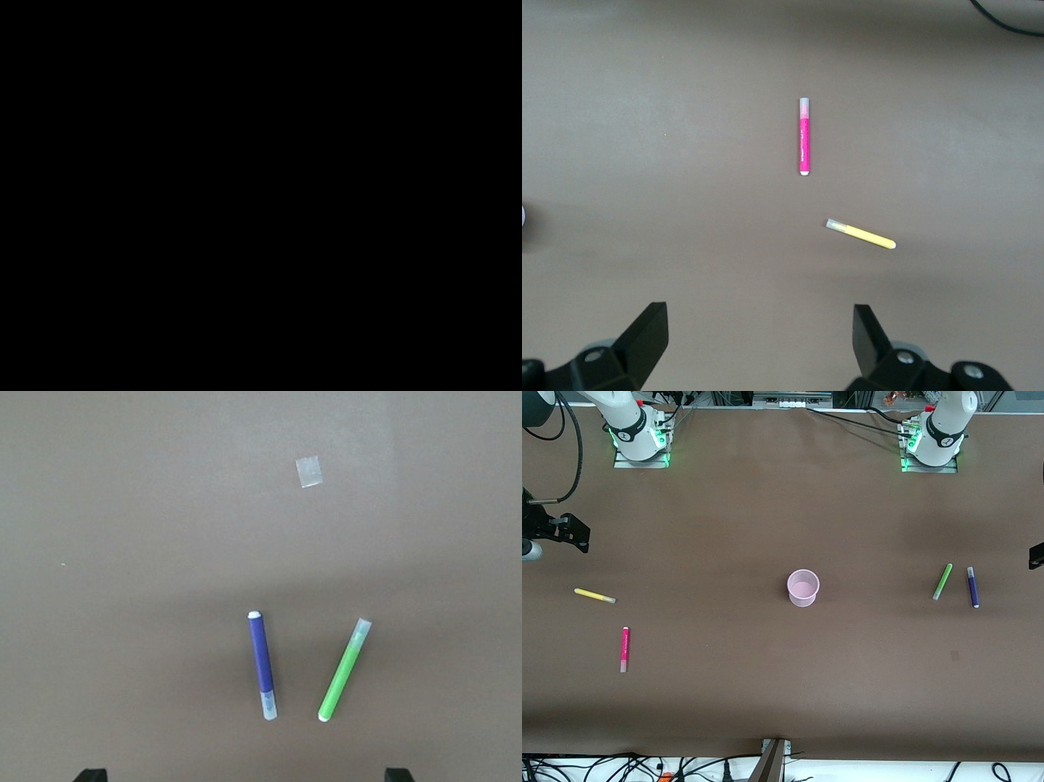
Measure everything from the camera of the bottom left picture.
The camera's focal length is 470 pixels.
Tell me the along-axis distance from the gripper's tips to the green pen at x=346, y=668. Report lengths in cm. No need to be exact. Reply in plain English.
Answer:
For the fingertips to be even with the green pen at x=346, y=668, the arm must advance 38cm.
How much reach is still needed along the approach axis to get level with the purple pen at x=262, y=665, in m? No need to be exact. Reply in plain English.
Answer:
The gripper's remaining advance to be level with the purple pen at x=262, y=665 is 0.39m.
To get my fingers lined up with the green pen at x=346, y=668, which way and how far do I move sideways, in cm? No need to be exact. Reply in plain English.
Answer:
I need to move sideways to line up with the green pen at x=346, y=668, and the move is 9cm right.
